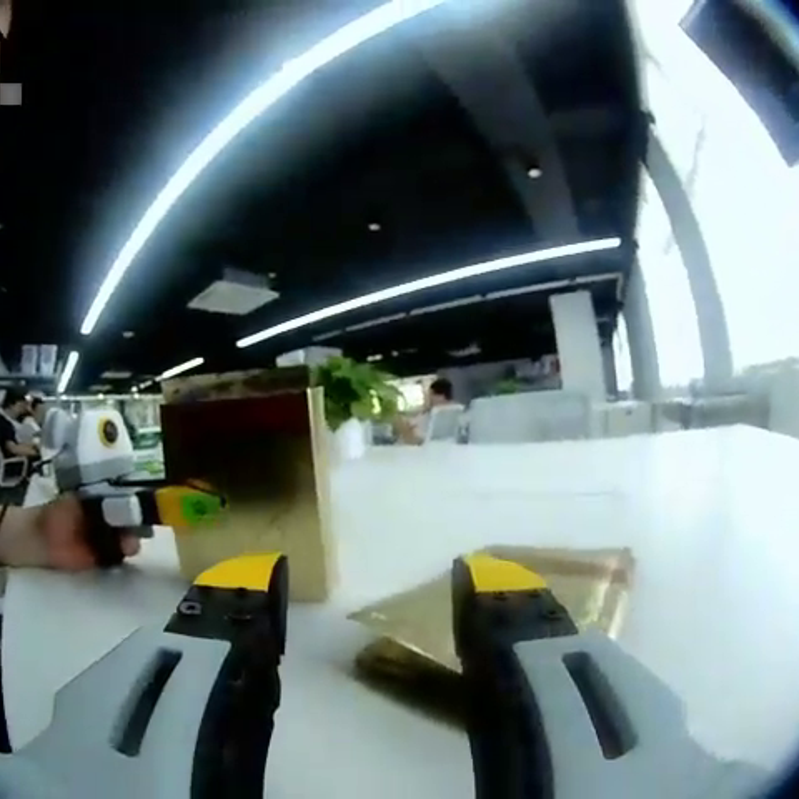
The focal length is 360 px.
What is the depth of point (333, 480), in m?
0.74
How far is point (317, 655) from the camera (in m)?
0.16
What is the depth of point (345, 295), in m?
4.88
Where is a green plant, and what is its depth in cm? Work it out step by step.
Pixel: (360, 392)
Endpoints: (350, 359), (360, 418)
Size in pixels = sqrt((360 - 350)**2 + (418 - 359)**2) = 60 px
Physical size ~ 17.3 cm
Depth = focal length * physical size / size in pixels = 360 * 17.3 / 60 = 103.8 cm
